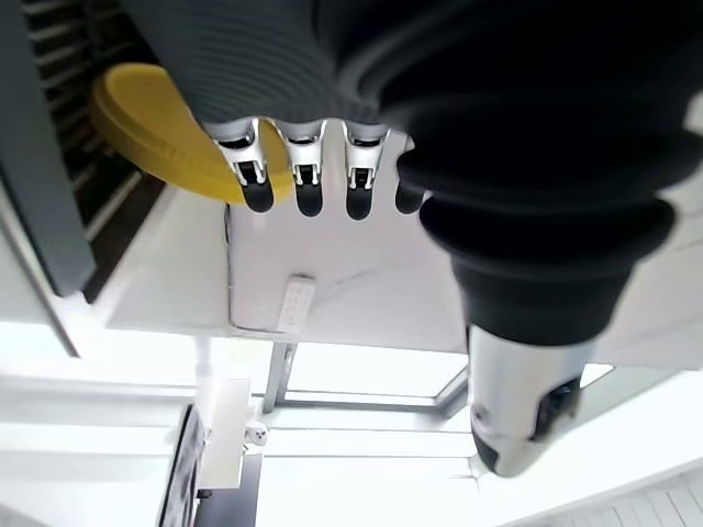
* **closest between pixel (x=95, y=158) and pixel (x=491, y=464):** pixel (x=491, y=464)
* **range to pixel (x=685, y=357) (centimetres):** 122.9
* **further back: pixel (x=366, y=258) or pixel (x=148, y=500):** pixel (x=366, y=258)
